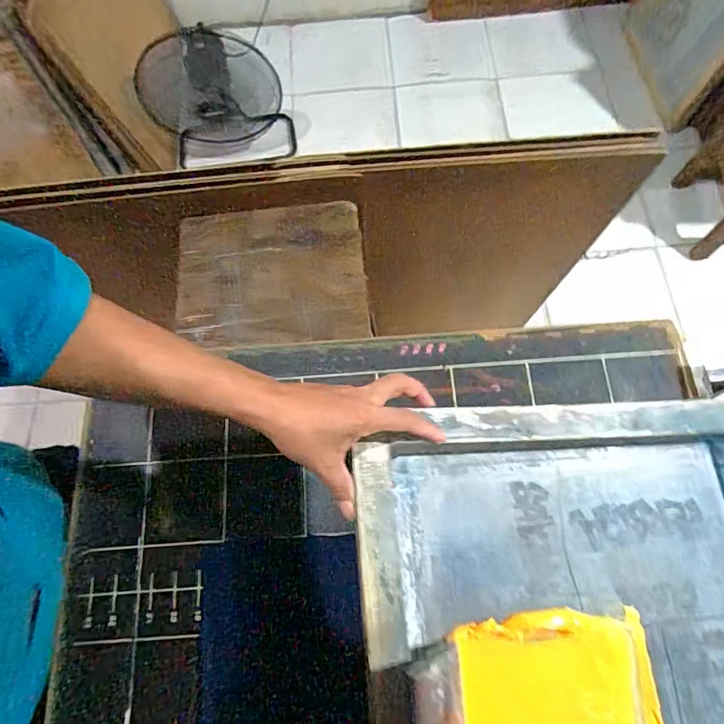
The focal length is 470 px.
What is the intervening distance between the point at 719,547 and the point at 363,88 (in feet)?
6.297

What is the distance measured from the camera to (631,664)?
0.451 meters

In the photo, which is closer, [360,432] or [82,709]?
[360,432]

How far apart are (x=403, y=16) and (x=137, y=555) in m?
2.141

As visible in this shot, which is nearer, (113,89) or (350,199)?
(350,199)

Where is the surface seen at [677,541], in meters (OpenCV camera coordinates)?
(0.340, 0.193, 0.500)

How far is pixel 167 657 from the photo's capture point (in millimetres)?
536

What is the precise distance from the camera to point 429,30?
74.66 inches

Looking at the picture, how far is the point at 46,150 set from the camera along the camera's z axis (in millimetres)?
1420

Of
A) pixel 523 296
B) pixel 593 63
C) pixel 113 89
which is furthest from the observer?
pixel 593 63

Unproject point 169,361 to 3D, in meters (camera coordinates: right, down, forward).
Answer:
(-0.159, 0.000, 0.392)

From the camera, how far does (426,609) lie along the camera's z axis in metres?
0.449

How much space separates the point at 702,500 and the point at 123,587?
0.675m

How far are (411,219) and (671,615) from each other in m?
0.660

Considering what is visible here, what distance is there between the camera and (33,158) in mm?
1428

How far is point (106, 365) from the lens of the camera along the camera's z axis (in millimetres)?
382

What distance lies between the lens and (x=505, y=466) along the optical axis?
1.651ft

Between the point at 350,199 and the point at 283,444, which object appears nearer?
the point at 283,444

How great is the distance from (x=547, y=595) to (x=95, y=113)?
1604 millimetres

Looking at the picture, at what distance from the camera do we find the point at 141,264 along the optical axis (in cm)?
73.2

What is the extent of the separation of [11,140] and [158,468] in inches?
52.80

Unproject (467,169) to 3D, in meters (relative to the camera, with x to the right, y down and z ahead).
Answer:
(0.163, -0.297, 0.729)

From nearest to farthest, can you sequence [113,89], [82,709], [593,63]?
[82,709] < [113,89] < [593,63]
